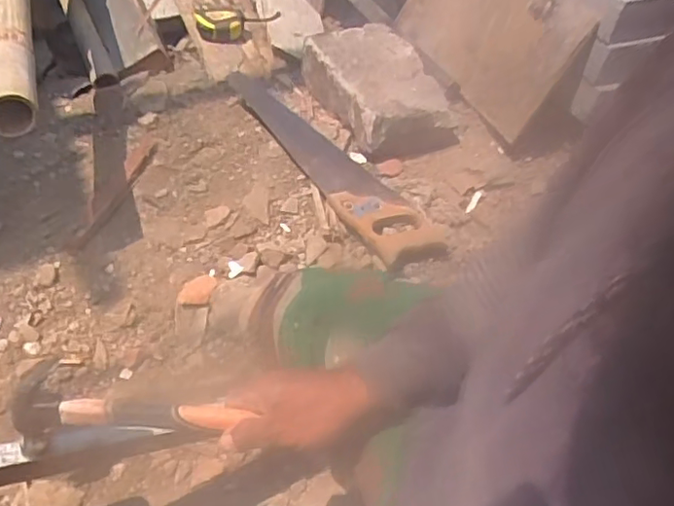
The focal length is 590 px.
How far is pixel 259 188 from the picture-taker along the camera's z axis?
105.3 centimetres

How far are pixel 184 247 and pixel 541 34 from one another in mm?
758

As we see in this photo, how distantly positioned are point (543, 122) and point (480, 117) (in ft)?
0.396

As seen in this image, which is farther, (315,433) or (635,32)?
(635,32)

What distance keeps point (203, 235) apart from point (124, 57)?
680 mm

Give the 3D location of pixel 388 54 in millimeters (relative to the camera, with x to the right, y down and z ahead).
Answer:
(103, -398, 1193)

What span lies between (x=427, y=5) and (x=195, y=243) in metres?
0.850

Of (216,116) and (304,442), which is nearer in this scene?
(304,442)

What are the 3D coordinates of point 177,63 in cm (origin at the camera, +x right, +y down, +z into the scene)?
(-38.4, -45.6, 144.6)

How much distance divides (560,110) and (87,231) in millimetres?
874

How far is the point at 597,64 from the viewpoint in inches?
41.10

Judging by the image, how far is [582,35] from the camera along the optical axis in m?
1.039

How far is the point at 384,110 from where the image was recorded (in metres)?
1.046

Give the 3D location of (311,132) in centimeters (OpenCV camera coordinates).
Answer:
(-4.9, -23.2, 115.2)

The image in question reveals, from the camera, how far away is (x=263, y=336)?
0.618m

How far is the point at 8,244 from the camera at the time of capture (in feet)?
3.242

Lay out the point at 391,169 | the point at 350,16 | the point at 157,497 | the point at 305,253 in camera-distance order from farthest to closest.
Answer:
the point at 350,16 → the point at 391,169 → the point at 305,253 → the point at 157,497

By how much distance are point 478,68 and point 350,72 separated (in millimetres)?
292

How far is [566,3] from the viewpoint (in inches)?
42.09

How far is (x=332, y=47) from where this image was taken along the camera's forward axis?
1.178m

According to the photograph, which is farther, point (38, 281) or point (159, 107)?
point (159, 107)

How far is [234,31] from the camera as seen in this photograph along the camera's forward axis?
53.99 inches

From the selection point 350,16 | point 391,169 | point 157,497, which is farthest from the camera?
point 350,16
